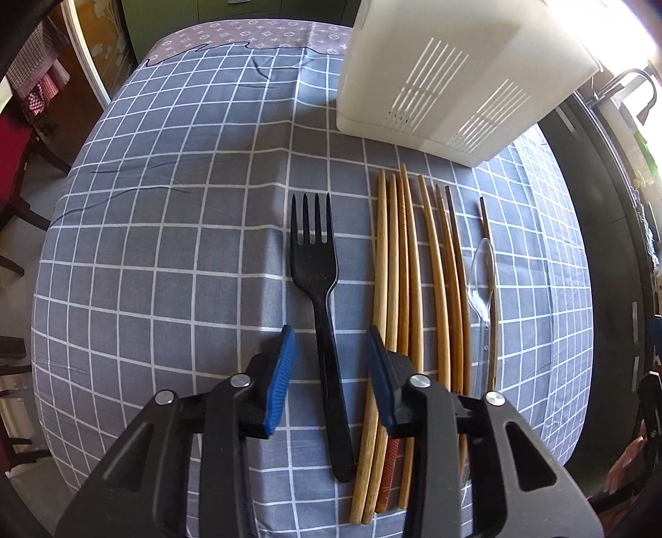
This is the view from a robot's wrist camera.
Question: is the surface at (x=450, y=220) nearer to camera compared to the surface at (x=343, y=426)
Answer yes or no.
Answer: No

Question: Estimate the distance that separates the surface at (x=450, y=220) and the surface at (x=362, y=246).
Answer: 7.3 centimetres

Question: Looking at this photo, what's the depth of the surface at (x=293, y=334)?
Answer: 12.6 centimetres

Question: Which is the more faraway one, the surface at (x=178, y=352) or the surface at (x=362, y=246)?
Answer: The surface at (x=362, y=246)

Question: Tell me the distance between the surface at (x=208, y=173) and the surface at (x=293, y=334).
Answer: 11.1 centimetres

Question: What distance separates the surface at (x=498, y=427) from the camera?
Answer: 4.9 centimetres

Question: what depth is the surface at (x=208, y=173) at
Answer: 14.0 centimetres

Question: Work out how far the surface at (x=343, y=426) is from the surface at (x=178, y=352).
Answer: 9.8 centimetres

